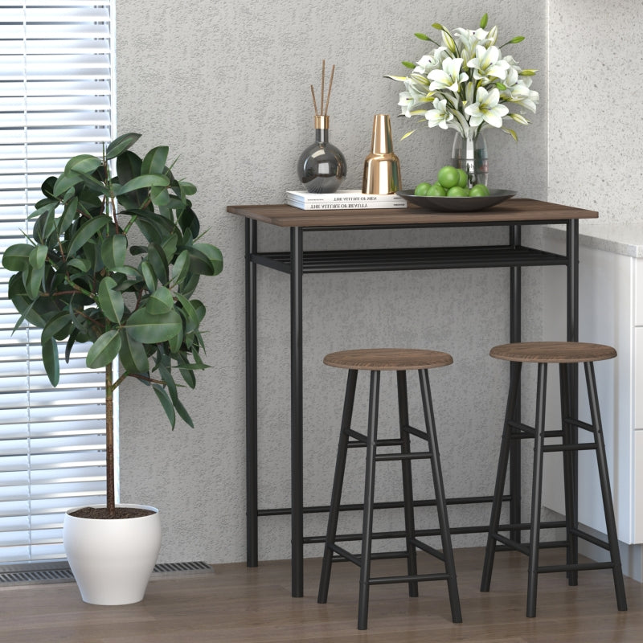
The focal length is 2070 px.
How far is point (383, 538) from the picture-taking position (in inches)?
237

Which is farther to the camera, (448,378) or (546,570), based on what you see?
(448,378)

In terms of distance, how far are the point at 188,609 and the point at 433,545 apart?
1293mm

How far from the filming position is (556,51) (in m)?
6.31

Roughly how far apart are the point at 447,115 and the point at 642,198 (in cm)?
96

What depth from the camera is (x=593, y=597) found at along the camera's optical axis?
5474 mm

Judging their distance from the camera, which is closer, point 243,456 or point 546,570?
point 546,570

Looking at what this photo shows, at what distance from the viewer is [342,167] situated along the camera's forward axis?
19.2 ft

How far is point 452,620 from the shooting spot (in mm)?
5128

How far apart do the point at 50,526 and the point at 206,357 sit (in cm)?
66

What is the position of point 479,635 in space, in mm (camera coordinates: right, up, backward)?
(378, -751, -4967)

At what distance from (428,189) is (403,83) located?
2.12ft

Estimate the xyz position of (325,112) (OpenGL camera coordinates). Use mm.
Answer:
(13, 600, -5944)

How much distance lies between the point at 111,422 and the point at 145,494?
58 cm

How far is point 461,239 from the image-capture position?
20.8 ft

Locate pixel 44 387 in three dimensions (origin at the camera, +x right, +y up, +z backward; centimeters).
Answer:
(-79, -19, -592)

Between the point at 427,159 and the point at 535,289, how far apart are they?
56 cm

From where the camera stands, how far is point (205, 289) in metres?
5.99

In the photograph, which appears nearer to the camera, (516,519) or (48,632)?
(48,632)

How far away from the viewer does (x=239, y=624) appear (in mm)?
5121

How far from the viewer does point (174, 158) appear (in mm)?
5891
